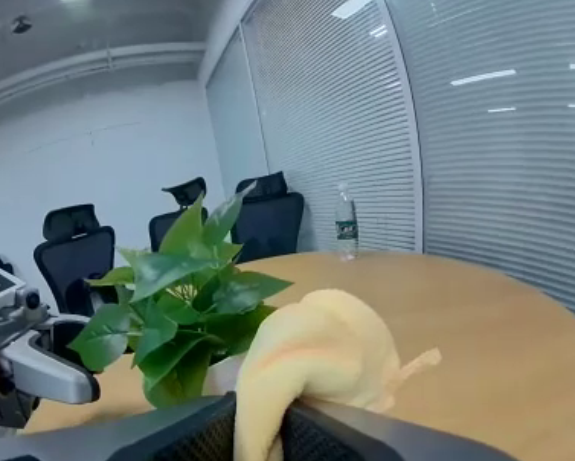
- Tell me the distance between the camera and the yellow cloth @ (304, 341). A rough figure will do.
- roughly 10 centimeters
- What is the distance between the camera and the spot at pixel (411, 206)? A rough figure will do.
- roughly 87 centimeters
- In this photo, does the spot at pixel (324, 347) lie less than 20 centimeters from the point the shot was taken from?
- yes
